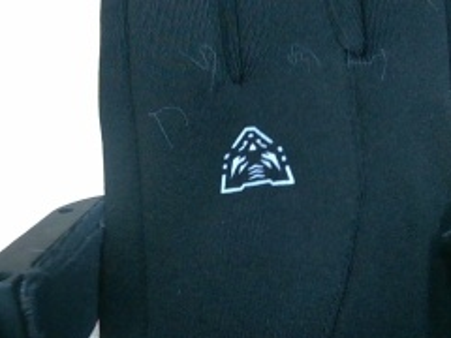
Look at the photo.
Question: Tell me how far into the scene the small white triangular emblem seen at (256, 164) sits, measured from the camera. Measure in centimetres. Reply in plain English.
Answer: The distance between the lens and the small white triangular emblem seen at (256, 164) is 9.8cm.

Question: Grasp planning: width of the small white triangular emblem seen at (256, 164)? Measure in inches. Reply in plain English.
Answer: To fit around the small white triangular emblem seen at (256, 164), the fingers should spread 0.6in.

